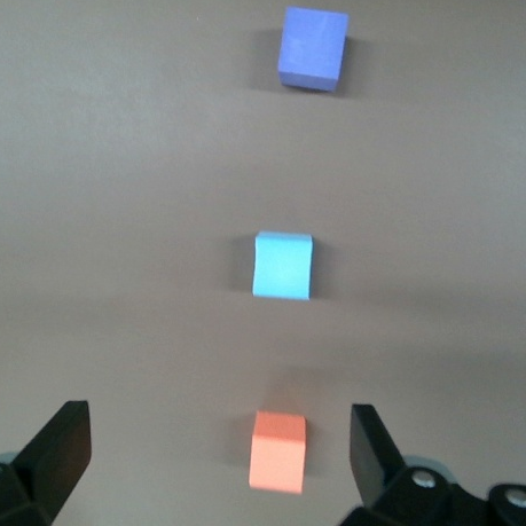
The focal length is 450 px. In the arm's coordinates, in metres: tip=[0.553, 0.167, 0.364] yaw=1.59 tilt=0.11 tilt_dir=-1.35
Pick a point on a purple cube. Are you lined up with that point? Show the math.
Purple cube: at (314, 48)
Going straight down, the gripper lands at: (270, 269)
Error right in the picture ≈ 0.045 m
Error up in the picture ≈ 0.218 m
Picture right, in the arm's axes = (cos(yaw), sin(yaw)) = (cos(1.59), sin(1.59)) = (-0.019, 1.000)
Picture up, in the arm's axes = (-sin(yaw), cos(yaw)) = (-1.000, -0.019)
Move = error right · picture right + error up · picture up = 0.045 · (-0.019, 1.000) + 0.218 · (-1.000, -0.019) = (-0.219, 0.041) m
Goal = tip + move = (0.553, 0.167) + (-0.219, 0.041) = (0.334, 0.208) m
Distance to move = √((-0.219)² + 0.041²) = 0.223 m
Lined up (within 0.02 m)? 0.223 ≥ 0.02, so no
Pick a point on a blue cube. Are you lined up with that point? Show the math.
Blue cube: at (283, 265)
Going straight down, the gripper lands at: (270, 269)
Error right in the picture ≈ 0.013 m
Error up in the picture ≈ 0.005 m
Picture right, in the arm's axes = (cos(yaw), sin(yaw)) = (cos(1.59), sin(1.59)) = (-0.019, 1.000)
Picture up, in the arm's axes = (-sin(yaw), cos(yaw)) = (-1.000, -0.019)
Move = error right · picture right + error up · picture up = 0.013 · (-0.019, 1.000) + 0.005 · (-1.000, -0.019) = (-0.005, 0.013) m
Goal = tip + move = (0.553, 0.167) + (-0.005, 0.013) = (0.548, 0.180) m
Distance to move = √((-0.005)² + 0.013²) = 0.014 m
Lined up (within 0.02 m)? 0.014 < 0.02, so yes
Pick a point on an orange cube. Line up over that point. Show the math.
Orange cube: at (279, 452)
Going straight down, the gripper lands at: (270, 269)
Error right in the picture ≈ 0.007 m
Error up in the picture ≈ -0.213 m
Picture right, in the arm's axes = (cos(yaw), sin(yaw)) = (cos(1.59), sin(1.59)) = (-0.019, 1.000)
Picture up, in the arm's axes = (-sin(yaw), cos(yaw)) = (-1.000, -0.019)
Move = error right · picture right + error up · picture up = 0.007 · (-0.019, 1.000) + (-0.213) · (-1.000, -0.019) = (0.213, 0.011) m
Goal = tip + move = (0.553, 0.167) + (0.213, 0.011) = (0.766, 0.178) m
Distance to move = √(0.213² + 0.011²) = 0.213 m
Lined up before moving (within 0.02 m)? 0.213 ≥ 0.02, so no
